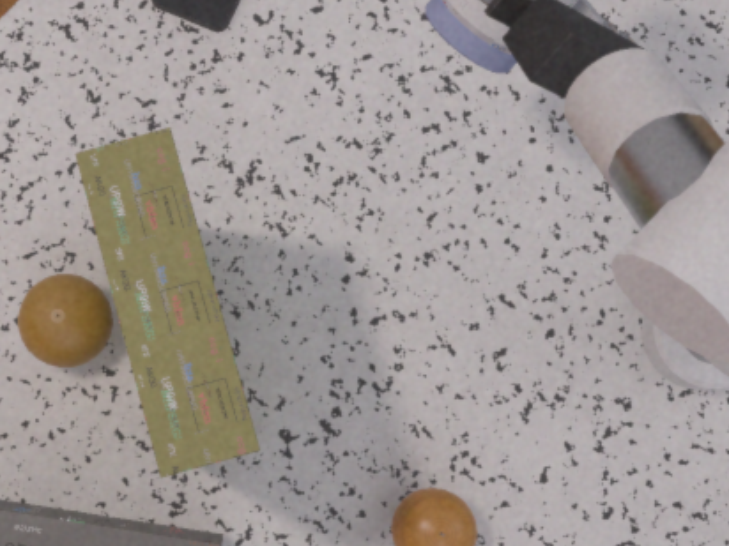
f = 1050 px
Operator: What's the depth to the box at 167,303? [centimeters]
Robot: 59.3 centimeters
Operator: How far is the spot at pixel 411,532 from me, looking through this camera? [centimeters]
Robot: 83.2 centimeters
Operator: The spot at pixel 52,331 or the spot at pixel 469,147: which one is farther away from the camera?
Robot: the spot at pixel 469,147
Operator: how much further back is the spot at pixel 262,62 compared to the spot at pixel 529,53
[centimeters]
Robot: 34.7 centimeters
